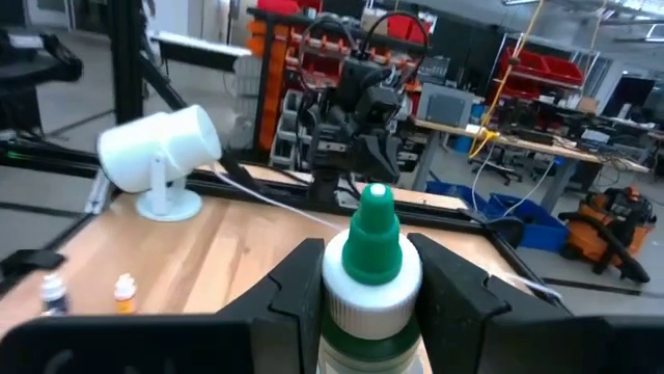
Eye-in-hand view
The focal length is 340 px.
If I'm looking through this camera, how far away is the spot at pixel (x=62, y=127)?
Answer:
249 centimetres
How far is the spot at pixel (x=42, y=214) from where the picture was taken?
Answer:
167 centimetres
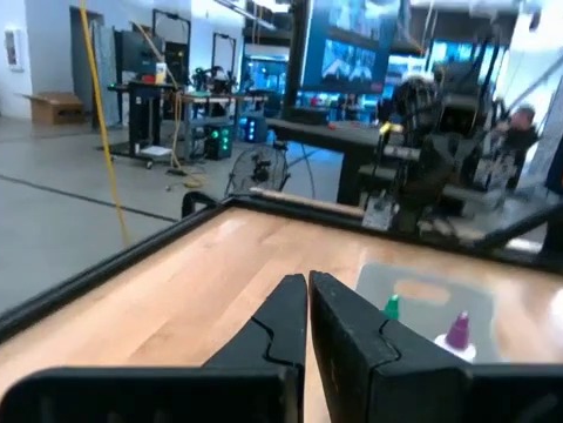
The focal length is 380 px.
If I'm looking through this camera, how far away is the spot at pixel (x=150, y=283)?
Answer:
49 centimetres
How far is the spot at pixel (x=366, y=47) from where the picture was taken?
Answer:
146 centimetres
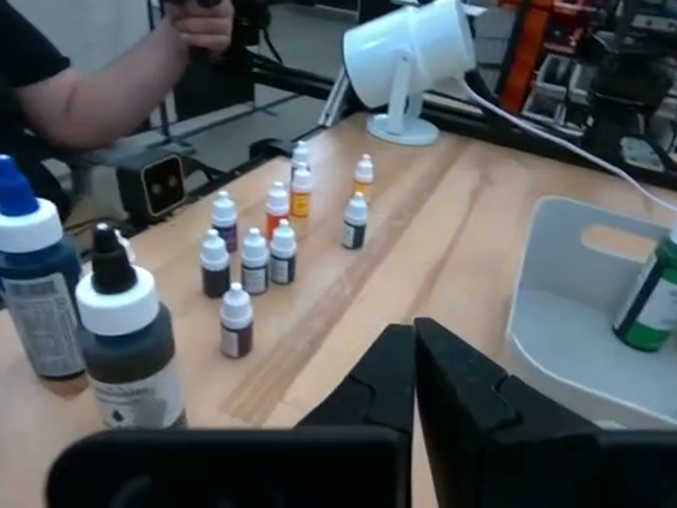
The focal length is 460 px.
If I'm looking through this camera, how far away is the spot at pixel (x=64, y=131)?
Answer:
79 centimetres
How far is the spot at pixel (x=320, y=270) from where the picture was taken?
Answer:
36 centimetres
